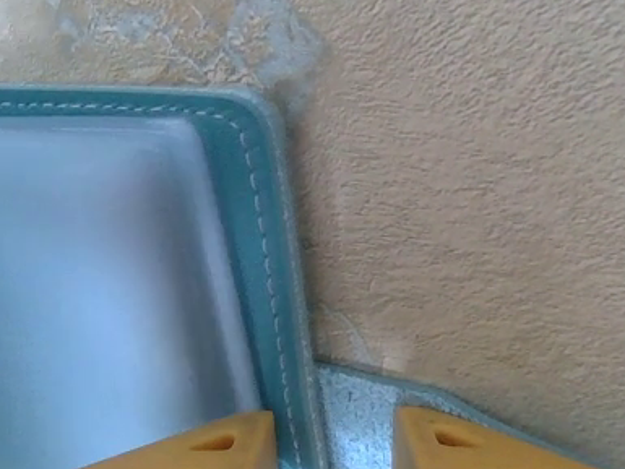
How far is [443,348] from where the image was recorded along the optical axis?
85 mm

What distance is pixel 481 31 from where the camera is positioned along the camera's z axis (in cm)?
6.4

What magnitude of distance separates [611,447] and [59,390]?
0.09 m

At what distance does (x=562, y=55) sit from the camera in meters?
0.06

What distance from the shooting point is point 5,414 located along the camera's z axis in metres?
0.13

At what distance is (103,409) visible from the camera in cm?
11.4

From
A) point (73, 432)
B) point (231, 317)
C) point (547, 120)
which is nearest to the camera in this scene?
point (547, 120)

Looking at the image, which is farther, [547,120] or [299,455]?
[299,455]

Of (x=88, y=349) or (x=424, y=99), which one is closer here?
(x=424, y=99)

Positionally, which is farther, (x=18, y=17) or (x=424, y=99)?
(x=18, y=17)

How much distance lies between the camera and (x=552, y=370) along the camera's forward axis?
3.10 inches

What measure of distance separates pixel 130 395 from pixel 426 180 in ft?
0.21

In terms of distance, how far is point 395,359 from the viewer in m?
0.09

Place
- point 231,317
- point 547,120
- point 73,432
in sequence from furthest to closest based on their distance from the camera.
point 73,432 → point 231,317 → point 547,120

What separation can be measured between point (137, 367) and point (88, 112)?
0.04 meters

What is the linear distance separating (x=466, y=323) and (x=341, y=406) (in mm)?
26

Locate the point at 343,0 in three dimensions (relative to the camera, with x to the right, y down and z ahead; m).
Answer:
(0.003, -0.026, 0.069)

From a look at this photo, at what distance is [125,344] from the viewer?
0.10 metres

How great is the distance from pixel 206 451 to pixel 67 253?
0.04m

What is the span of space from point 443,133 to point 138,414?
71 millimetres

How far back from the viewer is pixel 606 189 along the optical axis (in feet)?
0.22

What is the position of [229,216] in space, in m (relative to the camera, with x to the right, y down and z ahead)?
(-0.011, -0.002, 0.083)

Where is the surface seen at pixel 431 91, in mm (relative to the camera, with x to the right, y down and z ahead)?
(13, -16, 69)
